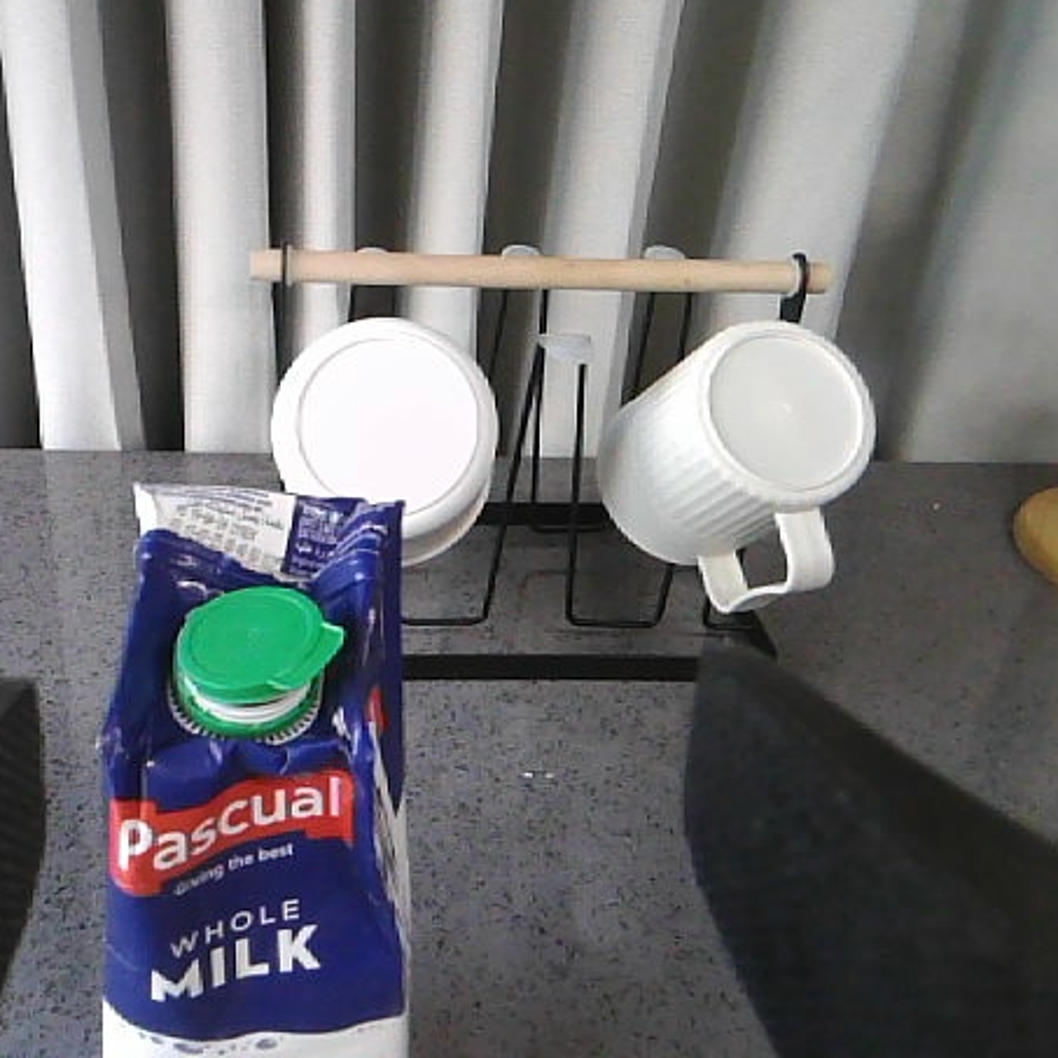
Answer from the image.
Across, is the cup at 729,451 bigger than 7.8 centimetres? Write 1 for yes and 0 for no.
1
